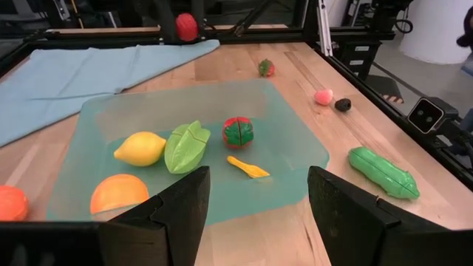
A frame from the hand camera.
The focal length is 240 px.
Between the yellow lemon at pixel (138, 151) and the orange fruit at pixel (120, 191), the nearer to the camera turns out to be the orange fruit.
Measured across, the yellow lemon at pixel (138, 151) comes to 4.6 cm.
